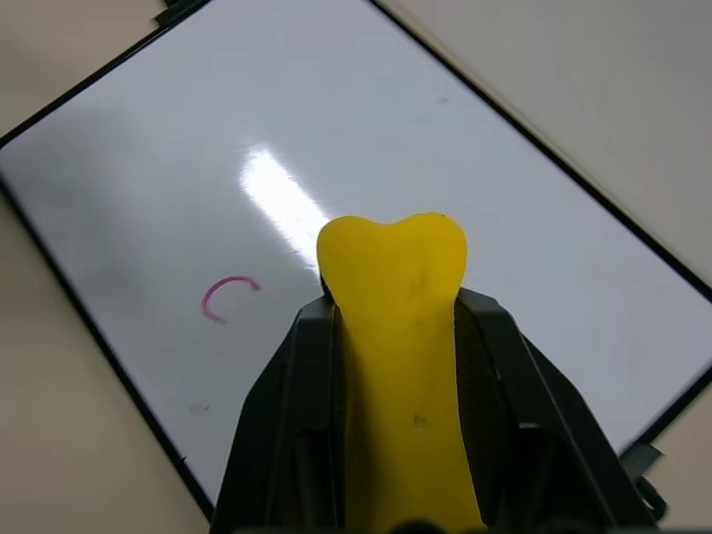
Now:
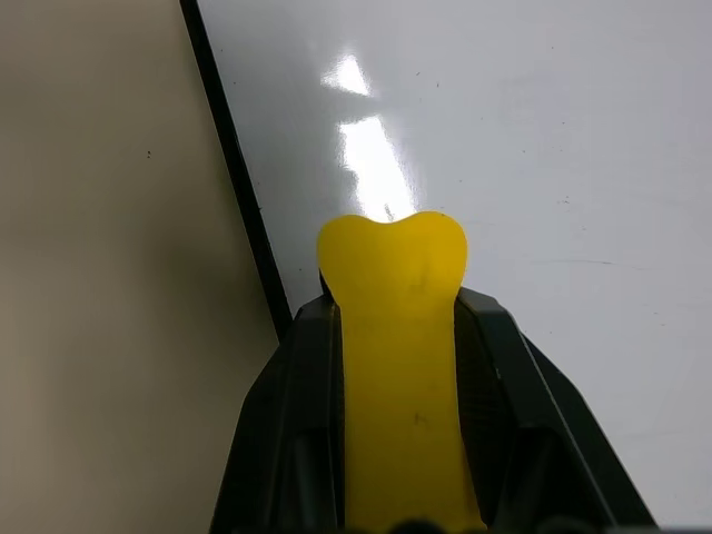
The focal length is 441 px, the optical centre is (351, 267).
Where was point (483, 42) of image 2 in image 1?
[162, 142]
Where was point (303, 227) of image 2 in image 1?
[81, 277]
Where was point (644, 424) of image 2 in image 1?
hidden
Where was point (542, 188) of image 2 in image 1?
[213, 207]
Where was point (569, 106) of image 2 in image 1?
[218, 158]
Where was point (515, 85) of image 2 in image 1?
[185, 158]
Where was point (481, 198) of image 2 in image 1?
[180, 225]
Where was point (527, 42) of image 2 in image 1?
[187, 133]
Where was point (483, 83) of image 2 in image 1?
[167, 164]
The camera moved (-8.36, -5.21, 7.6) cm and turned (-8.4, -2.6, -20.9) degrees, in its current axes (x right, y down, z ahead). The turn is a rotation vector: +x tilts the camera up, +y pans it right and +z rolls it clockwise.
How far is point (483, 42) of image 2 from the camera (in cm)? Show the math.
Same point in image 1: (162, 142)
Lens distortion: small
Without the rotation = (162, 142) rotated by (8.4, 2.6, 20.9) degrees = (245, 12)
Parallax in x = 245 - 483 = -238 px
Pixels from centre = 245 - 351 = -106 px
Depth = (focal length * move right - pixels from centre * move ahead) / parallax = (441 * (-8.36) - (-106) * 7.6) / (-238) = (-3686.76 - (-805.6)) / (-238) = -2881.16 / (-238) = 12.1 cm
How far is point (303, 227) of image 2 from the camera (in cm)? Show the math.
Same point in image 1: (81, 277)
Lens distortion: small
Without the rotation = (81, 277) rotated by (8.4, 2.6, 20.9) degrees = (127, 120)
Parallax in x = 127 - 303 = -176 px
Pixels from centre = 127 - 351 = -224 px
Depth = (focal length * move right - pixels from centre * move ahead) / parallax = (441 * (-8.36) - (-224) * 7.6) / (-176) = (-3686.76 - (-1702.4)) / (-176) = -1984.36 / (-176) = 11.3 cm
